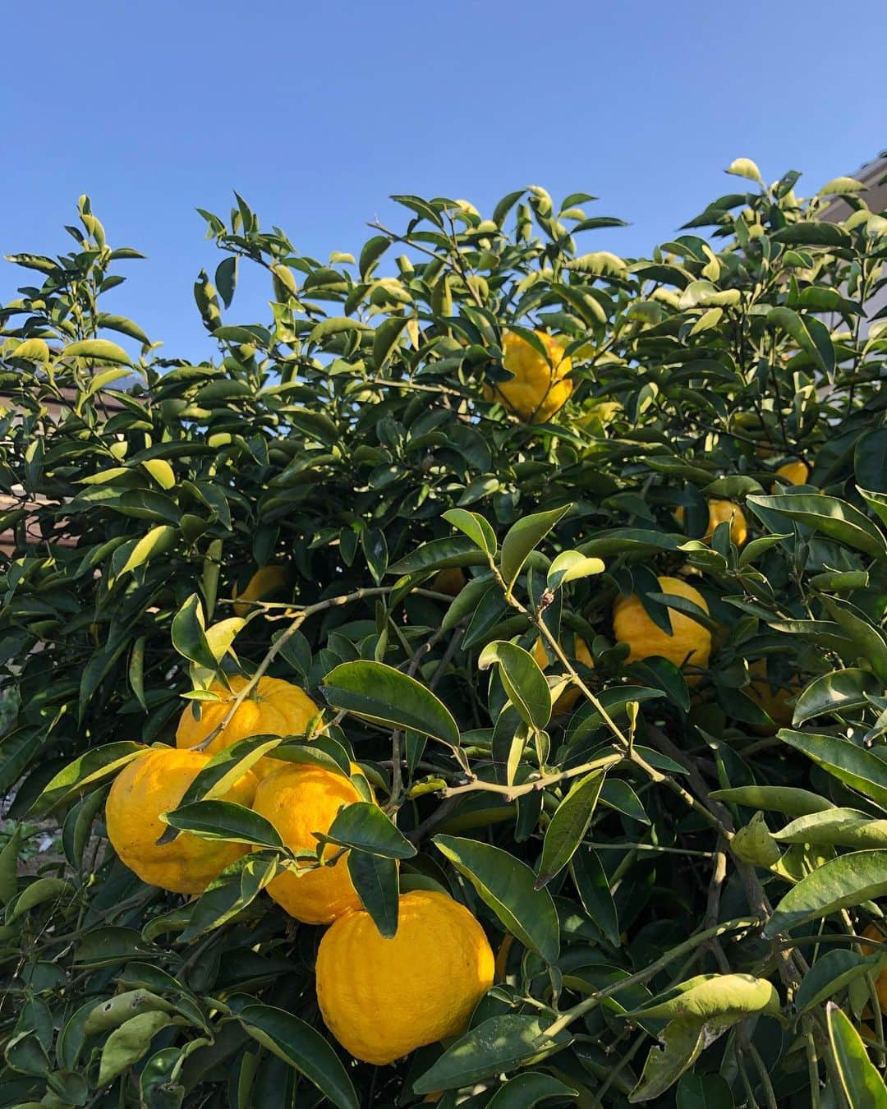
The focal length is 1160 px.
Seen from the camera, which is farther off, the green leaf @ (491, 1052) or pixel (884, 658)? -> Farther: pixel (884, 658)
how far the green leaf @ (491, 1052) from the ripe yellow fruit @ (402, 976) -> That's roughly 8.1 cm.
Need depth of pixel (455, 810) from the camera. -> Roughly 71.8 cm.
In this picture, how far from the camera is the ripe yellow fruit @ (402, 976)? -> I'd say 62.0 cm.
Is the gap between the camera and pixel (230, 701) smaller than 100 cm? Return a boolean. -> true
